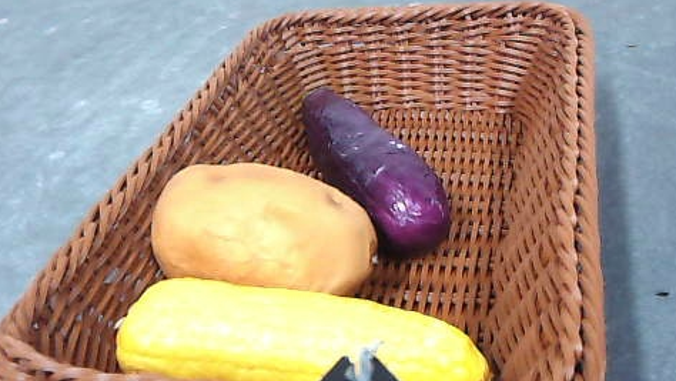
Prompt: Would shifting the yellow corn cob to the left, in the camera's view, reduce its clearance from the glossy dark-purple eggplant?
Response: no

Prompt: Which image half, left or right, should the arm drop a lid in so it is on the other side from the yellow corn cob?
Response: right

Prompt: If the arm is centered on the potato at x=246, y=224 and needs to be centered on the glossy dark-purple eggplant, does it move left or right in the camera view?
Response: right

Prompt: If your eyes travel up the frame, which of the potato or the yellow corn cob is the final one they meet?
Response: the potato

